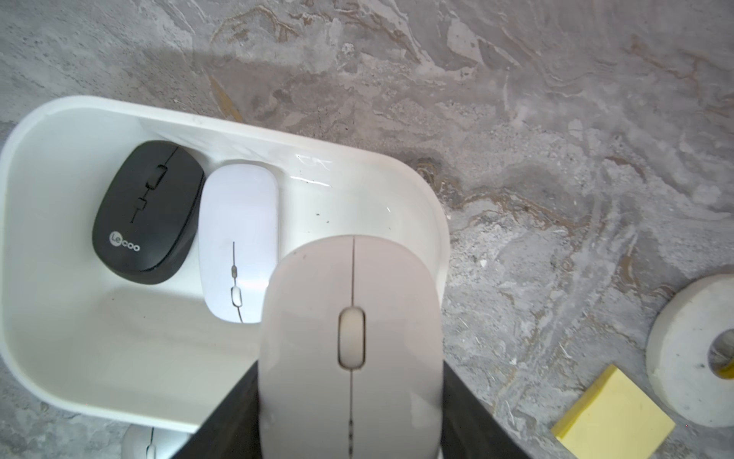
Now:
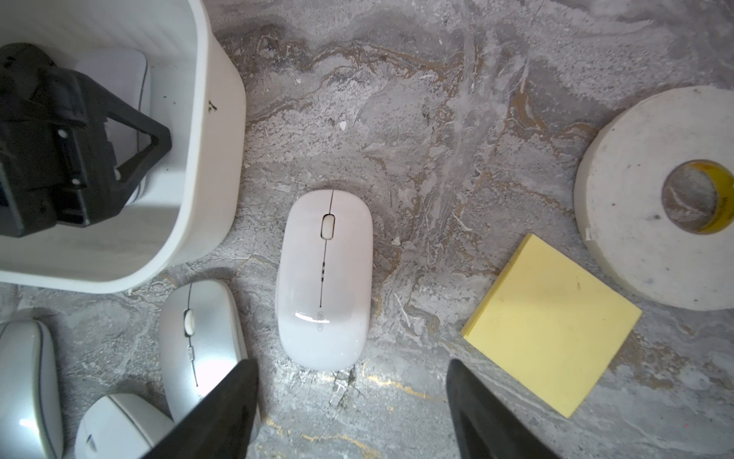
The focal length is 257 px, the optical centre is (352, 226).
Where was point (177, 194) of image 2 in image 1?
hidden
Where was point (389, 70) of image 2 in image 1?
[529, 221]
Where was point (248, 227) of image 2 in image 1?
hidden
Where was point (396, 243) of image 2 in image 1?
[513, 363]
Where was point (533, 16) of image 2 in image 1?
[650, 194]
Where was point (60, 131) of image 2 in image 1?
moved
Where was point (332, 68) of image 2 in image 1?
[480, 210]
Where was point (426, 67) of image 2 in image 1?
[560, 222]
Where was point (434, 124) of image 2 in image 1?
[558, 272]
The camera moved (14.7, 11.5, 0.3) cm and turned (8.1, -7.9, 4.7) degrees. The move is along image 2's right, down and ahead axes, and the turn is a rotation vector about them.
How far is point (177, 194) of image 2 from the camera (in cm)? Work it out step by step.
Same point in image 1: hidden, so can't triangulate
Depth ≈ 19.5 cm
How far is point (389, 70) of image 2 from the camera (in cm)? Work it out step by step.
Same point in image 1: (529, 221)
Lens distortion: small, but non-square pixels can throw off triangulation
Depth ≈ 18.5 cm
